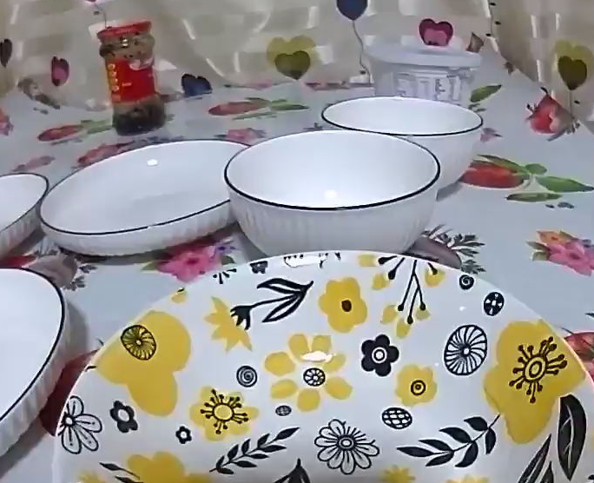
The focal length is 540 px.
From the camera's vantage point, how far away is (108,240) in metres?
0.320

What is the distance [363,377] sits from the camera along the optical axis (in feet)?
0.715

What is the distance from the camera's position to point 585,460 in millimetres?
130

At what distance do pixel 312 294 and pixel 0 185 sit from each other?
36.7 cm

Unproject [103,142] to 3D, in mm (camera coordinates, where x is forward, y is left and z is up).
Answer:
(610, 228, 126)

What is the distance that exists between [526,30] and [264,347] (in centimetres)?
63.2

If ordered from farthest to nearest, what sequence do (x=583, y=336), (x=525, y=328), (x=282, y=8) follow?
(x=282, y=8) > (x=583, y=336) > (x=525, y=328)

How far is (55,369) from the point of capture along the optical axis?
210 mm

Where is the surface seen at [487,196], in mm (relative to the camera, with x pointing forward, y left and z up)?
(399, -147, 39)

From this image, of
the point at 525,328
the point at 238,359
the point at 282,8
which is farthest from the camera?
the point at 282,8

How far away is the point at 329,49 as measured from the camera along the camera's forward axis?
2.434 ft

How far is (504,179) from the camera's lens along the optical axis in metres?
0.431

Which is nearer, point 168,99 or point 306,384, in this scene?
point 306,384

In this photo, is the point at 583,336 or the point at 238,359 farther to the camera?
the point at 583,336

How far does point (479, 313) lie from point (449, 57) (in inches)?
13.80

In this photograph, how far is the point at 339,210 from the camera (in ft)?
0.815

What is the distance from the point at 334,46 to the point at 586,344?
1.978 ft

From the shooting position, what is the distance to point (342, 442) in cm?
18.9

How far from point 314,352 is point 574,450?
0.118 meters

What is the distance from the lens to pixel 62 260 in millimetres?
354

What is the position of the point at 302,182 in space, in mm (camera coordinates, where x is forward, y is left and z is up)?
(332, -4, 37)

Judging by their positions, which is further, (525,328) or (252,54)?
(252,54)

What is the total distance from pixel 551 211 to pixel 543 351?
23.8cm
